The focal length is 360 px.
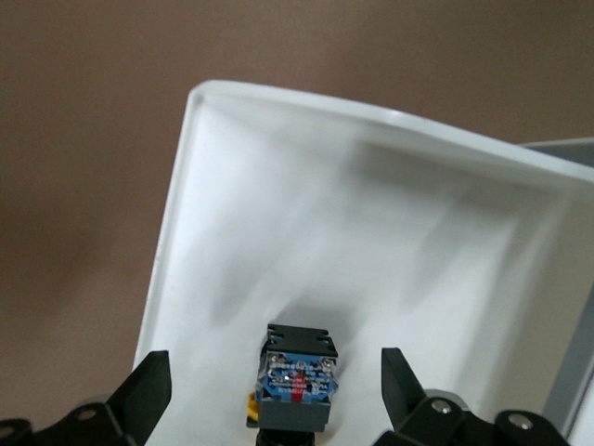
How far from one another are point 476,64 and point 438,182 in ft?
0.929

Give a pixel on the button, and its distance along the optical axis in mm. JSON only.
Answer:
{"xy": [297, 380], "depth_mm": 163}

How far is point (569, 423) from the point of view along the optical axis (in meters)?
0.140

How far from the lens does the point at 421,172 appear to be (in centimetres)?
17.8

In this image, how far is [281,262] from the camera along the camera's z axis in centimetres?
18.9

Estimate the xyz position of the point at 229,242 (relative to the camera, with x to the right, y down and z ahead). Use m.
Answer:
(-0.036, 0.009, 0.185)

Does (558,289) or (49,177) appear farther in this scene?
(49,177)

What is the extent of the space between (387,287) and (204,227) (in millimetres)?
101

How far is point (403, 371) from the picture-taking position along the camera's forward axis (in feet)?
0.415

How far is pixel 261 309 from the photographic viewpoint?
0.192 metres

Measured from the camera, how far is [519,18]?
1.249 ft

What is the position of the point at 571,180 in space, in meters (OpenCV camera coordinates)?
(0.102, -0.016, 0.134)

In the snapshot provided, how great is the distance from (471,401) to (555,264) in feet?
0.286

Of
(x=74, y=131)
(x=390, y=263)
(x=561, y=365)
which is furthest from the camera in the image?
(x=74, y=131)

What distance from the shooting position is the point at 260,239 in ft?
0.613

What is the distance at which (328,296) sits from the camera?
0.193 meters

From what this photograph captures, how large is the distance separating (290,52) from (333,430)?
33.4 centimetres

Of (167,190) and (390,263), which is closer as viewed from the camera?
(390,263)
